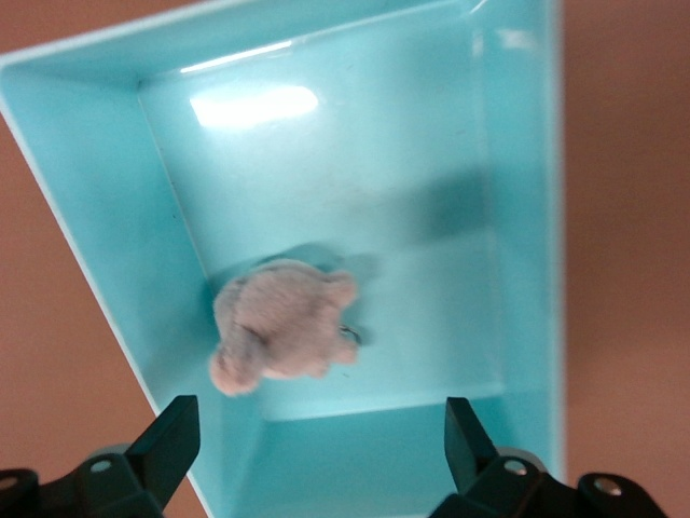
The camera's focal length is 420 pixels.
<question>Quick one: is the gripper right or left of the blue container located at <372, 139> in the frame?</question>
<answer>left</answer>
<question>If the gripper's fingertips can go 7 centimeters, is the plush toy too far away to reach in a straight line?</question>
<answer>Yes.</answer>
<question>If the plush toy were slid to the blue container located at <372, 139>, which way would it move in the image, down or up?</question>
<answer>up</answer>
